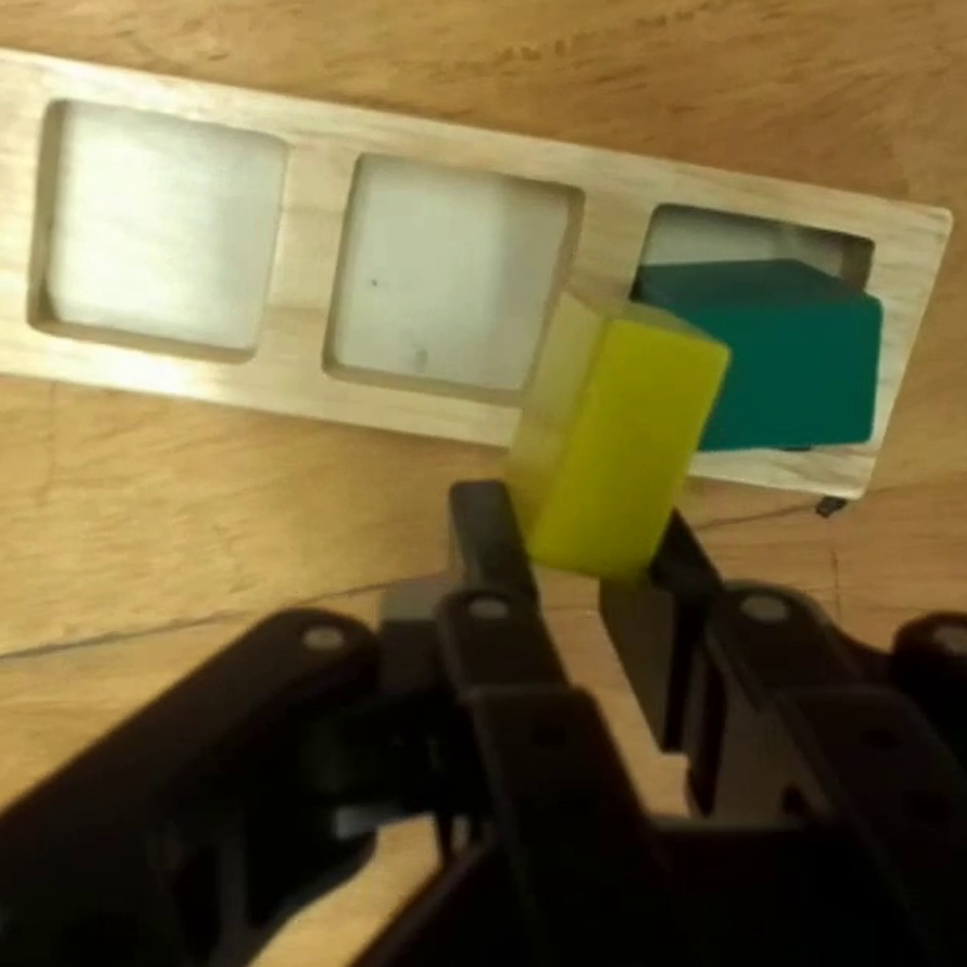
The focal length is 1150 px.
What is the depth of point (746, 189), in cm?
19.3
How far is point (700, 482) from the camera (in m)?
0.220
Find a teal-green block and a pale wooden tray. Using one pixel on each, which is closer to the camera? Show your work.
Teal-green block: at (777, 308), depth ≈ 17.3 cm
Pale wooden tray: at (240, 245), depth ≈ 20.1 cm
Depths: 17.3 < 20.1
Answer: teal-green block
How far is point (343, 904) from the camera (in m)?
0.244
